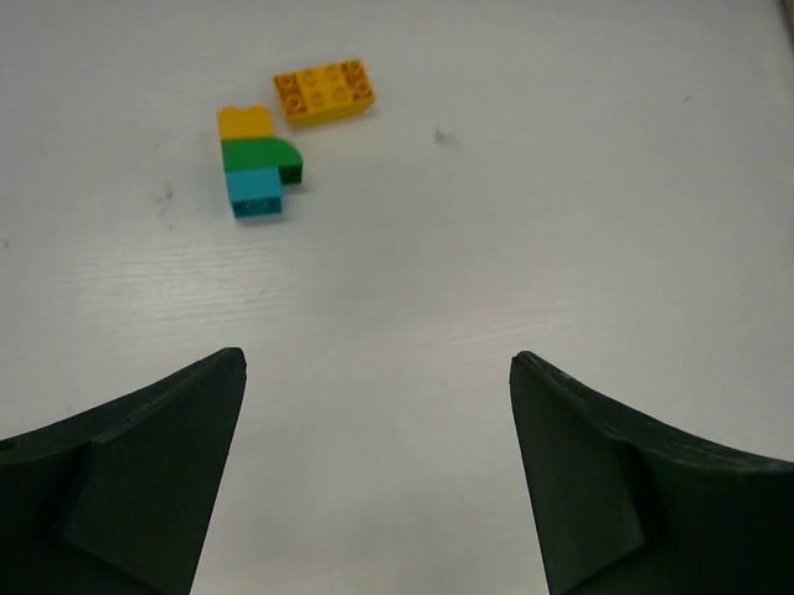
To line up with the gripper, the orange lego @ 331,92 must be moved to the right in this image.
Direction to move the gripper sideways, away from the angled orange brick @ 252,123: right.
